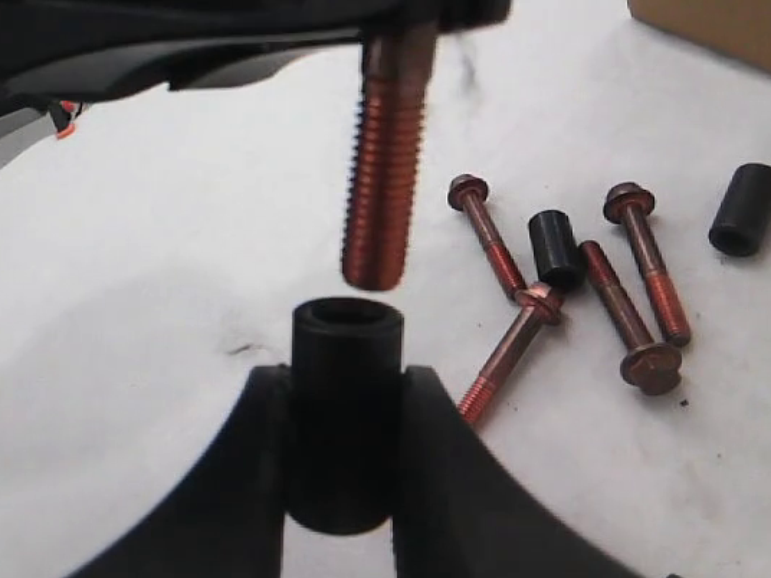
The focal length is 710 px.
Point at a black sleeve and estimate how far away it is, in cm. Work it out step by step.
Location: (347, 347)
Endpoints: (339, 535), (348, 298)
Size in the image = sqrt((348 - 339)^2 + (535 - 298)^2) = 237 px
Real size ≈ 3.8 cm
Distance = focal length * real size / size in the image = 710 * 3.8 / 237 = 11.4 cm
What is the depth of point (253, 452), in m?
0.090
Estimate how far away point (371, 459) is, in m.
0.110
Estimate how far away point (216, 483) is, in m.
0.083
